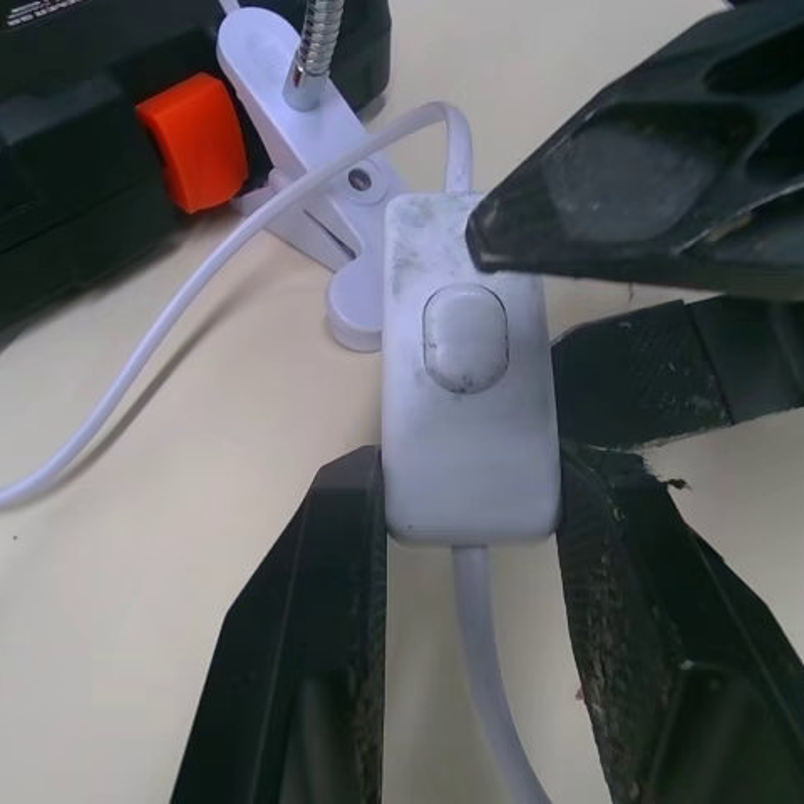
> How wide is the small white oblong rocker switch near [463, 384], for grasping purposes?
Somewhere near 2.2 cm.
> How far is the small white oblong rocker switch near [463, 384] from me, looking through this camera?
8.7 cm.
